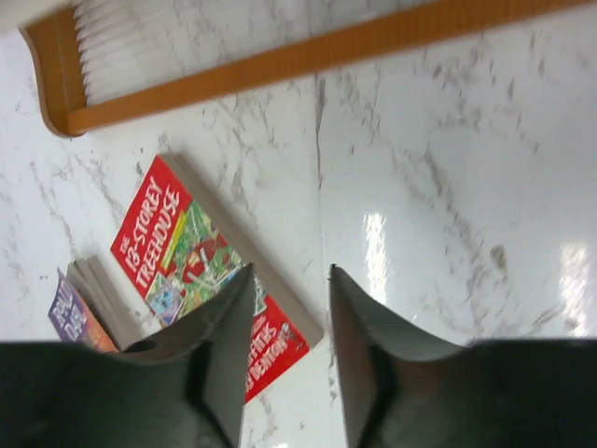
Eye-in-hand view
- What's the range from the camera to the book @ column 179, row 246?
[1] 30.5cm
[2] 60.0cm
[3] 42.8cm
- [1]
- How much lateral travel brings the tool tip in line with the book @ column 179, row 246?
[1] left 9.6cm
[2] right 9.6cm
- [1]
